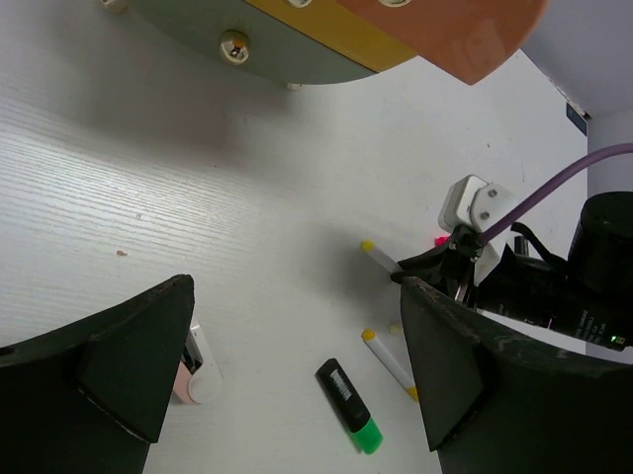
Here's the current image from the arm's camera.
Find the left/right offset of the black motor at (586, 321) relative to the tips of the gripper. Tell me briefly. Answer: Estimate: 8.5in to the right.
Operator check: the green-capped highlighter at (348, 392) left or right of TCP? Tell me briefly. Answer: Right, judging by the image.
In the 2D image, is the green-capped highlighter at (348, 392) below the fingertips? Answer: Yes.
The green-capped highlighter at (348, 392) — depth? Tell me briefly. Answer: About 14.7in.
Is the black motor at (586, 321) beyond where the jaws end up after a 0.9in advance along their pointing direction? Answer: yes
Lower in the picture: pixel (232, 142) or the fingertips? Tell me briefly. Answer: The fingertips are lower in the picture.
